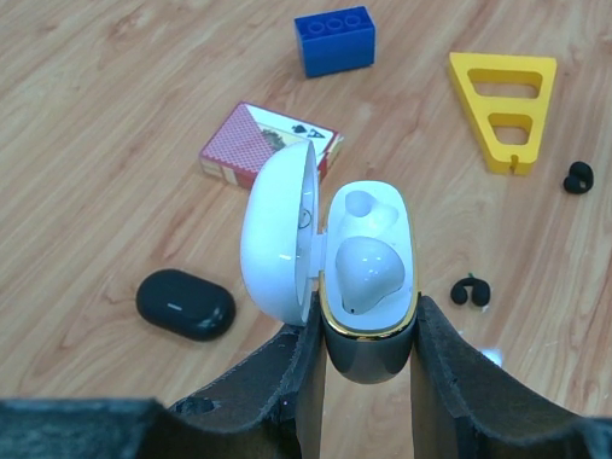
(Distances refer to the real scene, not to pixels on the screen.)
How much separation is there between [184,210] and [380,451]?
22.6cm

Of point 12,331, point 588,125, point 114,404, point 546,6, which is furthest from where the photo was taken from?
point 546,6

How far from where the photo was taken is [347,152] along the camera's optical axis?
42.8cm

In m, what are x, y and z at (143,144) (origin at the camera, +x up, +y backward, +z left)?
(0.070, -0.451, 0.131)

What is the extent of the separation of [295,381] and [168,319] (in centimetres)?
27.1

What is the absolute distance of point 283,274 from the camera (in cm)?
10.8

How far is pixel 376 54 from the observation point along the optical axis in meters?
0.487

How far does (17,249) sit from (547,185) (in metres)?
0.401

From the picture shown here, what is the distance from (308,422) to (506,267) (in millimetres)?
305

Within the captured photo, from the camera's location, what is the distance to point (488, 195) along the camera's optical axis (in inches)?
15.47

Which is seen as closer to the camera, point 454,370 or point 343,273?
point 454,370

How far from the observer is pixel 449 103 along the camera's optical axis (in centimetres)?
44.8

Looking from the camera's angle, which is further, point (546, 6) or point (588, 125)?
point (546, 6)

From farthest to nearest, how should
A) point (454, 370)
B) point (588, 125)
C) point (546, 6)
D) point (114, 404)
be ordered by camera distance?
point (546, 6) → point (588, 125) → point (454, 370) → point (114, 404)

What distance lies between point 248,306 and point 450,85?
26.6 cm

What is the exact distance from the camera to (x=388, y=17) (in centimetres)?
51.6

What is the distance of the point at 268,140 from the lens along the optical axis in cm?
41.4

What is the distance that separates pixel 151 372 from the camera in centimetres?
34.6

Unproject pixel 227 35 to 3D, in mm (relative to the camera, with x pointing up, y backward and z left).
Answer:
(185, -517, 73)

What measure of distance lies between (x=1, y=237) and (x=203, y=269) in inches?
6.09

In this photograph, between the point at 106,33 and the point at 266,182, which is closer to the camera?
the point at 266,182

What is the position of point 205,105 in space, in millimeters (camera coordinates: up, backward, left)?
(107, -470, 84)

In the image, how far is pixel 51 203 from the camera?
427 millimetres
